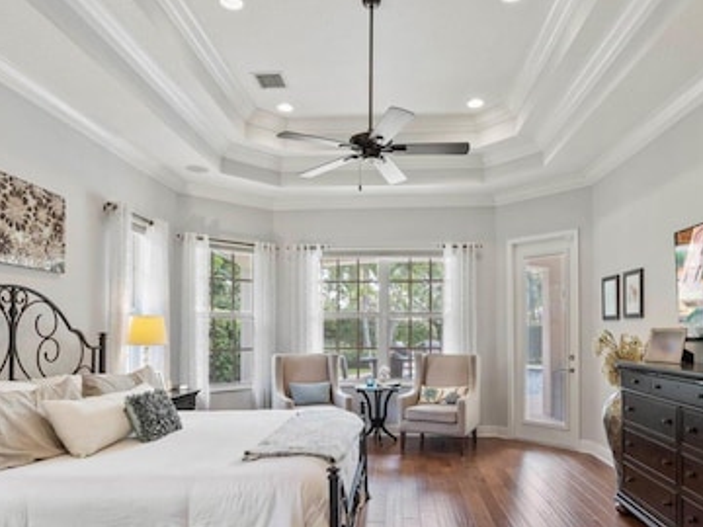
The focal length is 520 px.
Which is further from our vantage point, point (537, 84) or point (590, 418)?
point (590, 418)

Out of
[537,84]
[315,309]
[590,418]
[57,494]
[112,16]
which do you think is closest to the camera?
[57,494]

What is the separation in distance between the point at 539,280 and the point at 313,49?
11.5ft

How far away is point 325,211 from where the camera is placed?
21.3ft

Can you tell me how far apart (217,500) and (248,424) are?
1.22m

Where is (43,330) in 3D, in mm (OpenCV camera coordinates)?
(-2104, 485, 3700)

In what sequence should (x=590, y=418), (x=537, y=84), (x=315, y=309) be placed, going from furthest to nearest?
(x=315, y=309) → (x=590, y=418) → (x=537, y=84)

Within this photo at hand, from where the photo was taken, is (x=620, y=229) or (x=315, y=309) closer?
(x=620, y=229)

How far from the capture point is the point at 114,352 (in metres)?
4.39

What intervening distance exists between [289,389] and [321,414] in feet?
8.23

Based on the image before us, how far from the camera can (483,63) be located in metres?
4.30

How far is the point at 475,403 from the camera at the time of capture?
5492 mm

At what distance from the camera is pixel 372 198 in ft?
20.8

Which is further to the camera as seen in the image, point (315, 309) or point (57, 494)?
point (315, 309)

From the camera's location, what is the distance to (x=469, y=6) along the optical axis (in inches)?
141

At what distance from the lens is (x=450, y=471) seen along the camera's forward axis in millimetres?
4589

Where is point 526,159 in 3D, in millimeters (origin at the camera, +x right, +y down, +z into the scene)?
(1861, -1076, 5545)

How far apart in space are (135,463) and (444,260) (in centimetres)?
456

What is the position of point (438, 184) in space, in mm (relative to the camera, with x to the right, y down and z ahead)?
(1000, -862, 5953)

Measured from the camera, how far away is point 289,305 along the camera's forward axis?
20.7 feet

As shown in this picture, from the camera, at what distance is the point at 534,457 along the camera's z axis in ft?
16.4

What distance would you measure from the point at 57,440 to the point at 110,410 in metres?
0.29

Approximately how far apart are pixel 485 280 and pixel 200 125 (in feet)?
11.5
